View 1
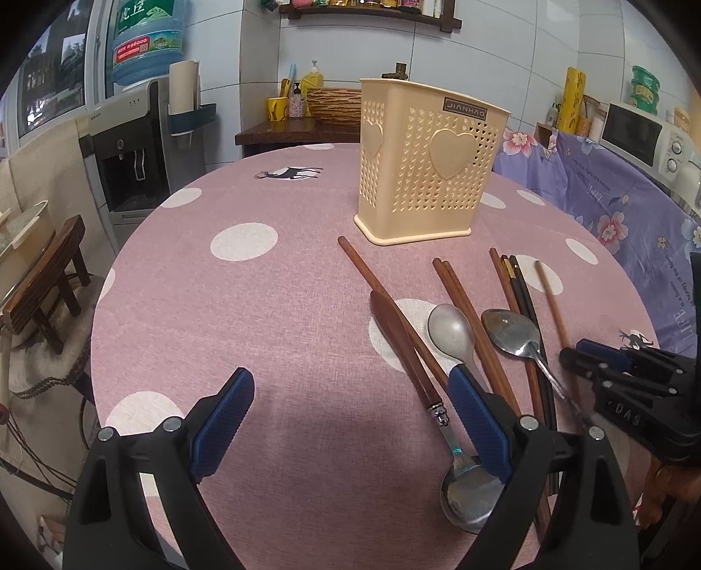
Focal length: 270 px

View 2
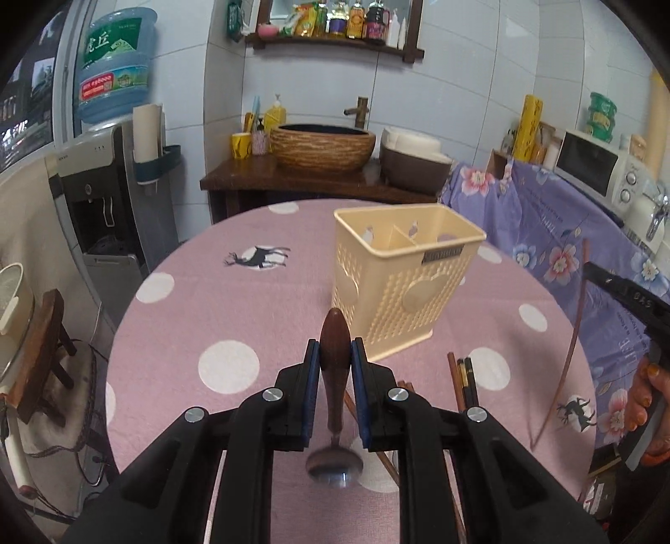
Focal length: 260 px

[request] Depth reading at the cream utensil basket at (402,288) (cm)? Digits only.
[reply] 20.7
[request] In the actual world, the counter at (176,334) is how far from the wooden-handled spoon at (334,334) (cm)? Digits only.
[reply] 25.2
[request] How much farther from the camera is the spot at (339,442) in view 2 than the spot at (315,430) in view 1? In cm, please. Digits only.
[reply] 7.5
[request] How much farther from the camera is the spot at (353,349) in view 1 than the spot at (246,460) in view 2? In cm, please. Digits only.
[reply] 12.1
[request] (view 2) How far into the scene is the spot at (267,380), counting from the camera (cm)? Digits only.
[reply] 24.7
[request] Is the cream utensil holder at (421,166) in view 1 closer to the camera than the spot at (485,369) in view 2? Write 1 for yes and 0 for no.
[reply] 1
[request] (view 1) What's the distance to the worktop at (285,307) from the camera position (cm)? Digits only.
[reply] 19.1
